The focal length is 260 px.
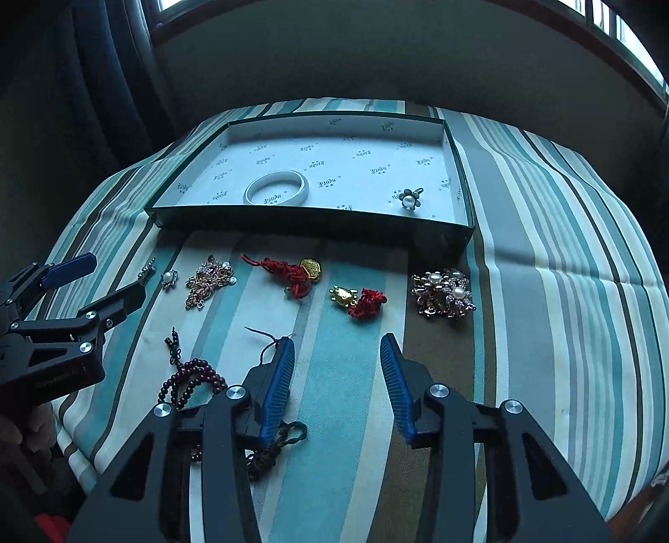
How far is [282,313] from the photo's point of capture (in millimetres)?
179

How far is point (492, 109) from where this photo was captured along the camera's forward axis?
53.6 centimetres

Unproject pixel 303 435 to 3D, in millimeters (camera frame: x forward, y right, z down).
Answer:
(130, -20, 91)

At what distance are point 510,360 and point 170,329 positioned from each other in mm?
262

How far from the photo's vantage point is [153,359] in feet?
0.537

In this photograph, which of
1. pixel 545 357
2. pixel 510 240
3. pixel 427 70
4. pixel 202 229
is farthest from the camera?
pixel 427 70

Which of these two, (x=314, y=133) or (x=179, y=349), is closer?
(x=179, y=349)

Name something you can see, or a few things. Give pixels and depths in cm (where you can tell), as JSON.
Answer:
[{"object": "pearl cluster brooch", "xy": [443, 295], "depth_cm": 16.2}, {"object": "gold chain", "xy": [208, 282]}, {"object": "white bangle", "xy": [277, 189]}, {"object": "striped cloth", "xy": [544, 272], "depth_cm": 17.4}, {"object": "pearl flower ring", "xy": [411, 199]}, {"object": "shallow dark-green box", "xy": [314, 222], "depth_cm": 19.5}]

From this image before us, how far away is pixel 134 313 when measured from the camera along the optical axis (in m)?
0.189

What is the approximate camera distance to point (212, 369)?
159mm

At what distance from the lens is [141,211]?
27.9 cm

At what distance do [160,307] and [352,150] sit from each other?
0.276m

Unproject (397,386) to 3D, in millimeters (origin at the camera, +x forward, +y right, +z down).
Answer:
(87, 22, 39)

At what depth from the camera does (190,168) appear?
0.282 meters

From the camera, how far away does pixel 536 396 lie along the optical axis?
4.87 inches

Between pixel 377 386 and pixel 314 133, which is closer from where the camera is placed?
pixel 377 386

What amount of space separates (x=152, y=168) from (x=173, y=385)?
422mm

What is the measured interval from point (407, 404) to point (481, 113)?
840 millimetres
